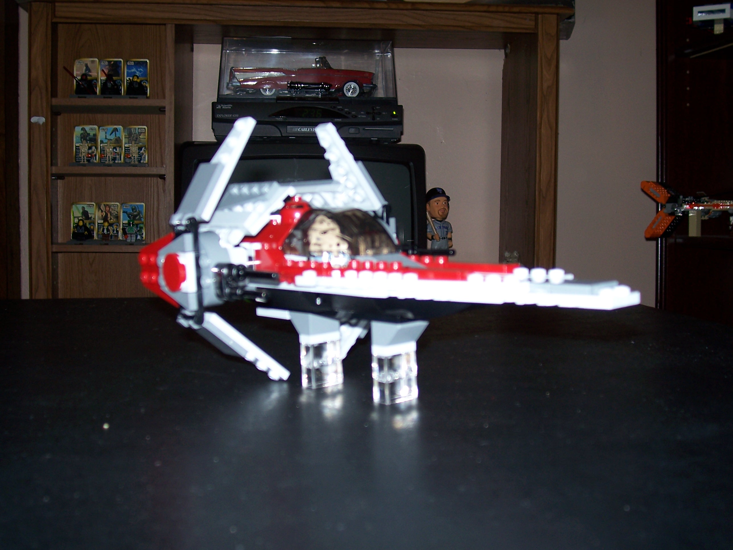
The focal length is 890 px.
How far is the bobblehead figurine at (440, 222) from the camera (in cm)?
171.0
